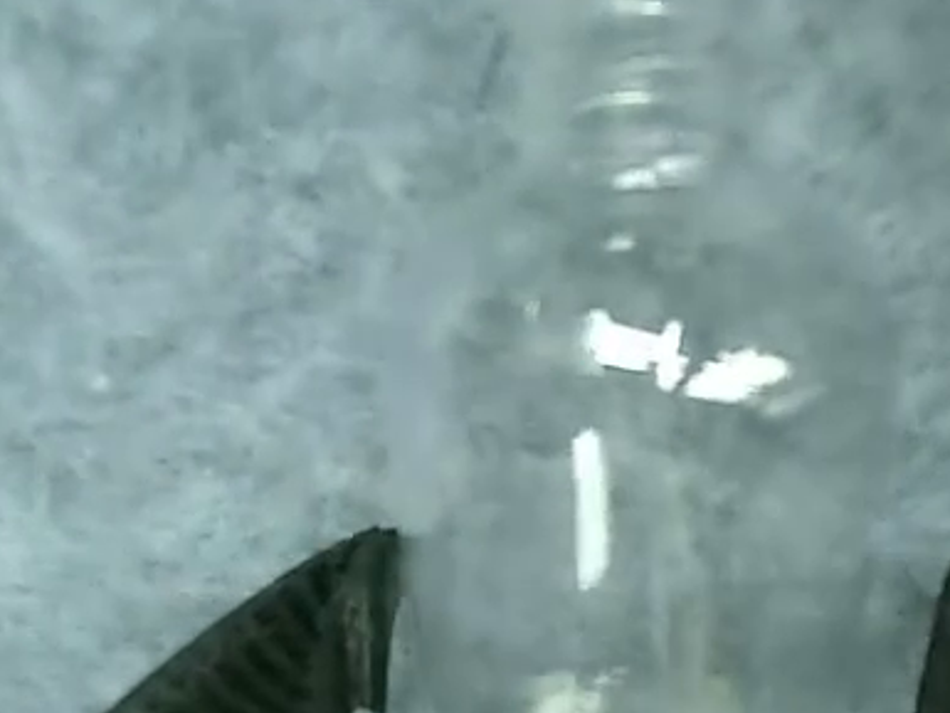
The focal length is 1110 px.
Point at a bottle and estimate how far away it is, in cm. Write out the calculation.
Location: (645, 383)
Endpoints: (391, 453), (887, 453)
Apparent span = 887 − 391 = 496 px
Actual span ≈ 5.3 cm
Distance = focal length × actual span / apparent span = 1110 × 5.3 / 496 = 11.9 cm
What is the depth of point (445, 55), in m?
0.103
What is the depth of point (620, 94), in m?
0.104
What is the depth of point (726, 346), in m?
0.108
